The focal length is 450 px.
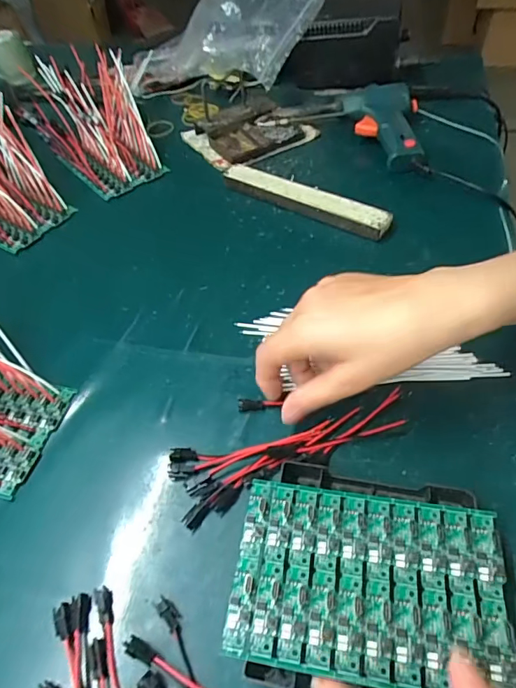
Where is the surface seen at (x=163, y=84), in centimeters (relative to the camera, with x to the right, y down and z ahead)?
(-14.4, -39.5, 68.4)

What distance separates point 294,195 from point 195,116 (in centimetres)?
25.8

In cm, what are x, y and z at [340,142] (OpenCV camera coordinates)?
(10.4, -25.6, 57.2)

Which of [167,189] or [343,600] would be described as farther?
[167,189]

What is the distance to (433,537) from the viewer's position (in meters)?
0.250

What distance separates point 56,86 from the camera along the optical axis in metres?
0.583

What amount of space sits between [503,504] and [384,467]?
0.074 meters

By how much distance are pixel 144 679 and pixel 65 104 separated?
24.27 inches

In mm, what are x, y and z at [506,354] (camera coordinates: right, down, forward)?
(191, 8, 346)

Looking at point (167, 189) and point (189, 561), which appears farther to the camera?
point (167, 189)

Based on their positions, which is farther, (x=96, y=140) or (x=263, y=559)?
(x=96, y=140)

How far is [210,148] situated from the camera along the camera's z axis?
1.915ft

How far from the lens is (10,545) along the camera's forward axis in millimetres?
287

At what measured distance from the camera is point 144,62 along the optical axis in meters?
0.665

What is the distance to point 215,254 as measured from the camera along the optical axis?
1.505ft

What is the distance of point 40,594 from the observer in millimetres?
267

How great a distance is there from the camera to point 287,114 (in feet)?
1.923

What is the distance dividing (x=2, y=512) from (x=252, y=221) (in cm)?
35.3

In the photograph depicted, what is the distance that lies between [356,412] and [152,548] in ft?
0.550

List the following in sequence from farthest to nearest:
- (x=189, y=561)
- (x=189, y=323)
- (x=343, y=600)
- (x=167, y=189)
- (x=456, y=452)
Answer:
(x=167, y=189) > (x=189, y=323) > (x=456, y=452) > (x=189, y=561) > (x=343, y=600)

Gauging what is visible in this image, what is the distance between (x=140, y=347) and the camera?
38.7 cm

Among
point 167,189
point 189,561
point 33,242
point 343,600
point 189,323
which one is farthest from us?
point 167,189

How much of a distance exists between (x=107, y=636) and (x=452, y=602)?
0.188 meters
